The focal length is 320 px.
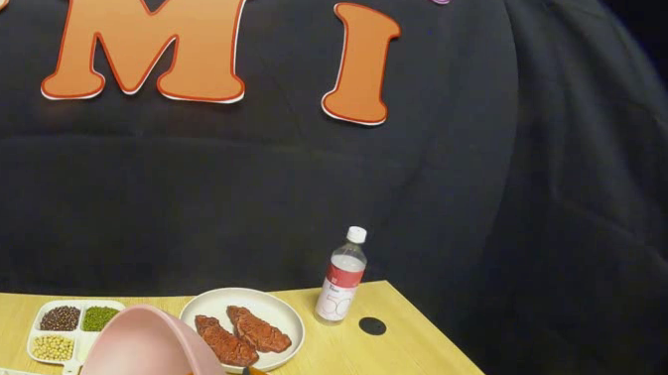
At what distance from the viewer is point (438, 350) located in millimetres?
499

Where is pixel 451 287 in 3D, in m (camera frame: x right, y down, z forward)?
(0.366, 0.307, 0.880)

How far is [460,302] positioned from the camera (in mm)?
853

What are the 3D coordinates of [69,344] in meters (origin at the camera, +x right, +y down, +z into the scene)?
(-0.336, 0.236, 0.273)

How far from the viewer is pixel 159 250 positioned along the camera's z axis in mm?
525

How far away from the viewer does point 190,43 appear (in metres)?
0.456

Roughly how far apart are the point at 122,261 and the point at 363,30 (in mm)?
715

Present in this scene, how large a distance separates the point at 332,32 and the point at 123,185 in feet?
1.667

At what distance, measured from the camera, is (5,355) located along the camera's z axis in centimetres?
19.8

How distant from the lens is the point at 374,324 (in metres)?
0.550

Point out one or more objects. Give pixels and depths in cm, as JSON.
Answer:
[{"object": "wooden table", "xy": [425, 364], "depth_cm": 45.2}, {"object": "pink plate", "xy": [137, 364], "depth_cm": 15.8}, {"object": "bottle", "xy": [340, 274], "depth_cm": 49.5}, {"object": "divided dish", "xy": [70, 328], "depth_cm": 30.1}]

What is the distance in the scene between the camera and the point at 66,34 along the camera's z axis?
0.345m

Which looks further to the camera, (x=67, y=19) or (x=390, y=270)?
(x=390, y=270)

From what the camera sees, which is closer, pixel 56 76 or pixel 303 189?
pixel 56 76

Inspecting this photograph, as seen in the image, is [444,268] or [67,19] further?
[444,268]

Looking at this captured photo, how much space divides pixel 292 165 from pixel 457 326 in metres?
0.715

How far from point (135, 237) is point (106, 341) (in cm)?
39.5

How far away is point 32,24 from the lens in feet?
0.996
